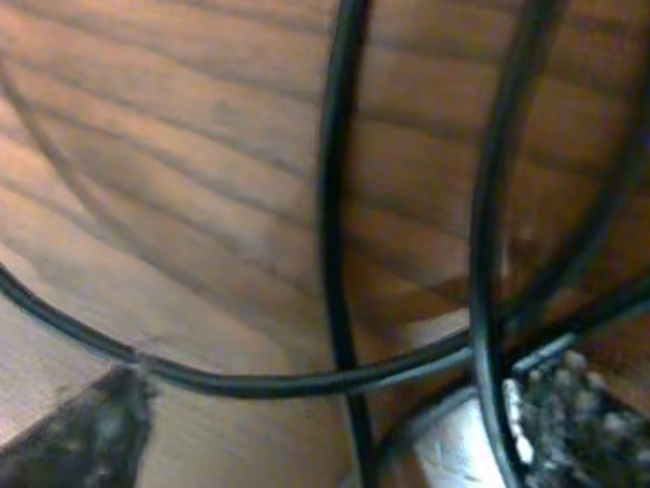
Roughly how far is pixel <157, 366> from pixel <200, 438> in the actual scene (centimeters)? about 2.1 cm
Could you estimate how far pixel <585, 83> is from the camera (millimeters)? about 78 mm
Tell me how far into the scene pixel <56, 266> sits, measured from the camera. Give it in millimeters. about 149 mm
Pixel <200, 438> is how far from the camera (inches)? about 5.6 in
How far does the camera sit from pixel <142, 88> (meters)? about 0.115 m
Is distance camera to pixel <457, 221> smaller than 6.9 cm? no
